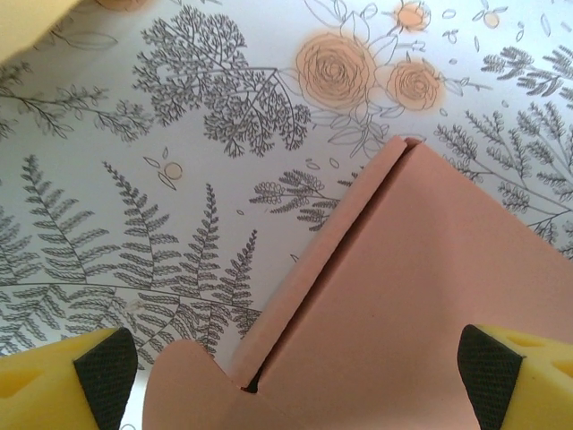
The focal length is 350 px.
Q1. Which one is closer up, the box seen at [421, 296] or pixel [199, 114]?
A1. the box seen at [421, 296]

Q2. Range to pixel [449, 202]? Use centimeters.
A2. The camera is 12.5 cm from pixel [449, 202].

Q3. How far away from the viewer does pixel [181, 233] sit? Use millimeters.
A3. About 147 mm.

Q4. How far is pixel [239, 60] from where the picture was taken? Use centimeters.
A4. Pixel [239, 60] sits about 16.2 cm away.

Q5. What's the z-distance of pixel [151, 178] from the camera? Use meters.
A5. 0.148 m.

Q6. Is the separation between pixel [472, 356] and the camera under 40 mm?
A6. no

